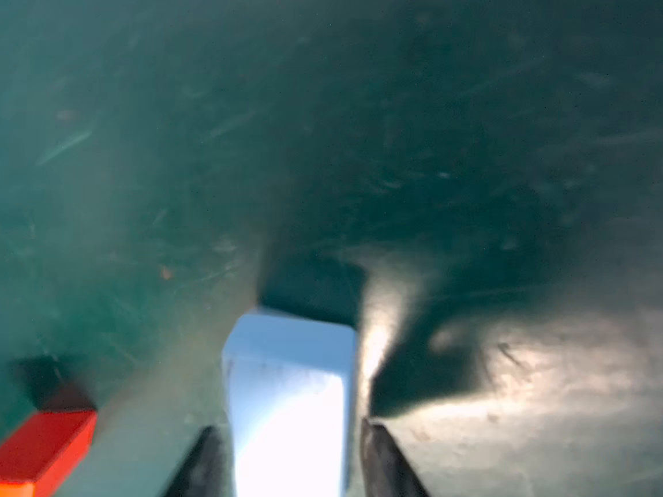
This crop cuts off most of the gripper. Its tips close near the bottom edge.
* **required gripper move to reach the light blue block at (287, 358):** Left 4 mm, then up 30 mm, then forward 3 mm
